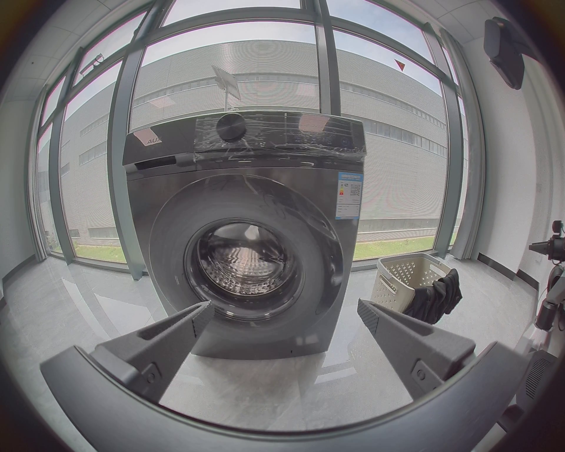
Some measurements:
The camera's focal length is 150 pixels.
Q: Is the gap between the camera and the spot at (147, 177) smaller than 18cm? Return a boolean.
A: False
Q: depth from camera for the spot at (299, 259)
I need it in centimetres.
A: 34.1cm
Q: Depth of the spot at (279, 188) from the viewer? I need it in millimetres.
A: 273mm
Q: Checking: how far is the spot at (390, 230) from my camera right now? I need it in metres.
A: 1.148m
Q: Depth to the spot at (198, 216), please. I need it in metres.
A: 0.289m
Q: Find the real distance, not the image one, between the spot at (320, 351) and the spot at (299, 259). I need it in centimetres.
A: 49.9cm
